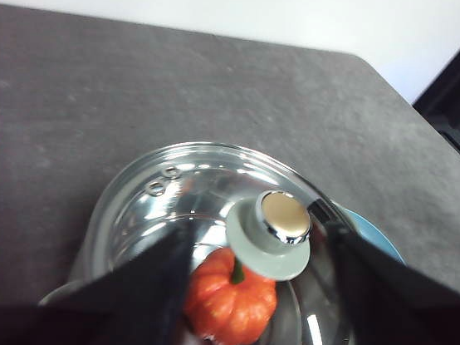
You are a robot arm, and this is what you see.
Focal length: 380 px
Gripper needs to go left or right to reach the pumpkin at column 232, row 300? Reply in plain English.
The answer is left.
Tell me how much farther the gripper must advance to line up with the knob at column 272, row 231. Reply in plain English.
About 102 mm along the axis.
Is the gripper going to be short of the pumpkin at column 232, row 300 even after moving 60 mm in the direction it points? Write 1 for yes and 0 for no.
1
Sighting down the gripper, is the lid at column 198, row 197 within 50 mm of that line? Write 1 for yes and 0 for no.
0
if the hand moves 120 mm straight ahead, does it still fall short of the lid at column 198, row 197
Write 1 for yes and 0 for no.
1
